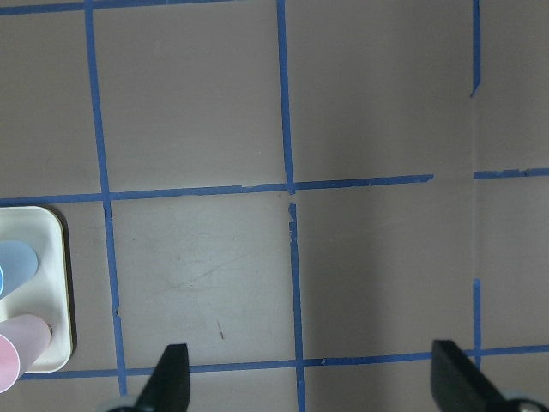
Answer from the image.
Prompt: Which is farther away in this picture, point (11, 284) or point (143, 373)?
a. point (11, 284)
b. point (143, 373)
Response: b. point (143, 373)

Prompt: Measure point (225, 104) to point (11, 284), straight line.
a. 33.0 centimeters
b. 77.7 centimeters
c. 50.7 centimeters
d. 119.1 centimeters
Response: a. 33.0 centimeters

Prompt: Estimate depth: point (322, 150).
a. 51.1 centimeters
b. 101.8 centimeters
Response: a. 51.1 centimeters

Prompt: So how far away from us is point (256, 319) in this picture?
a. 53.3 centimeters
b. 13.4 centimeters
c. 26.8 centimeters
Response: a. 53.3 centimeters

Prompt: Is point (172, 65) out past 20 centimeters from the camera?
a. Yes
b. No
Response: a. Yes

